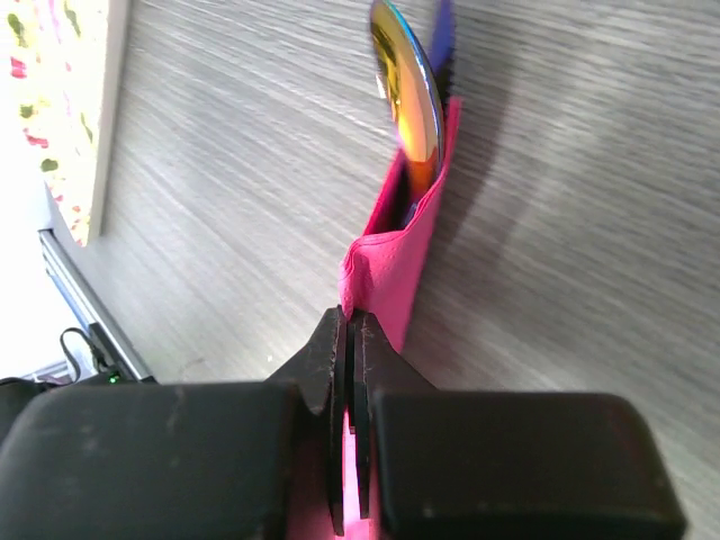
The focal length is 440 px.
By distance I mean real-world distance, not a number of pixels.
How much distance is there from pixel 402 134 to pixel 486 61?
0.033 meters

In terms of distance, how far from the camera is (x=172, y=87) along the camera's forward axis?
10.32 inches

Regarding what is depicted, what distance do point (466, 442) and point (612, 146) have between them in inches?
4.29

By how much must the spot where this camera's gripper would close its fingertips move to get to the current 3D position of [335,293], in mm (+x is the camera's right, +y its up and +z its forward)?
(-9, 7, 58)

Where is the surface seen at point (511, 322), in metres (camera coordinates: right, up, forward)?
(0.050, -0.018, 0.147)

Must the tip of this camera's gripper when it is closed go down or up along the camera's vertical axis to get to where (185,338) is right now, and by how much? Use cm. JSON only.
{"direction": "down", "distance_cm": 3.8}

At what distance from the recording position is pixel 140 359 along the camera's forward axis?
0.469 m

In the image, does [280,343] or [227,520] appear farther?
[280,343]

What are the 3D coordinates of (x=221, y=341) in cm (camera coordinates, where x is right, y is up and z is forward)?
(-10.0, -5.1, 31.2)

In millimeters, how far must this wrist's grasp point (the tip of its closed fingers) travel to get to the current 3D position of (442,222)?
47

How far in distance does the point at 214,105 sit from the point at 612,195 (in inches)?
7.90

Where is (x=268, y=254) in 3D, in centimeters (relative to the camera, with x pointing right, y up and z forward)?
(-5.1, 0.8, 23.9)

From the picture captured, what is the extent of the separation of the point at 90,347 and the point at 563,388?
0.576 metres

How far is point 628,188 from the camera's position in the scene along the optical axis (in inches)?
4.46

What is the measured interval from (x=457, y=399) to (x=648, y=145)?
0.106 metres

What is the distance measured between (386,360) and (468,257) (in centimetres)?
6.7

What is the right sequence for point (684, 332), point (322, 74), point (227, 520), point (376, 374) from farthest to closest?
point (322, 74) → point (684, 332) → point (376, 374) → point (227, 520)

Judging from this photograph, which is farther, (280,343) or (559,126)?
(280,343)

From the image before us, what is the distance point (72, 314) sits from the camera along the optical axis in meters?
0.645

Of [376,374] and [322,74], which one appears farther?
[322,74]

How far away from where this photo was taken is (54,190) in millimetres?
463

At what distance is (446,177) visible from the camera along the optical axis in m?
0.149

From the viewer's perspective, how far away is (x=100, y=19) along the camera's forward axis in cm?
28.9

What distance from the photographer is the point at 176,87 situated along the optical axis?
259mm

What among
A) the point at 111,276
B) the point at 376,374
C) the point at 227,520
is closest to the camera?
the point at 227,520

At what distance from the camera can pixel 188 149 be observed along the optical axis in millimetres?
269

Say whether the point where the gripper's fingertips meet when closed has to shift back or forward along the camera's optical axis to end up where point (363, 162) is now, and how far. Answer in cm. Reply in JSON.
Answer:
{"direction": "forward", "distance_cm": 2.4}
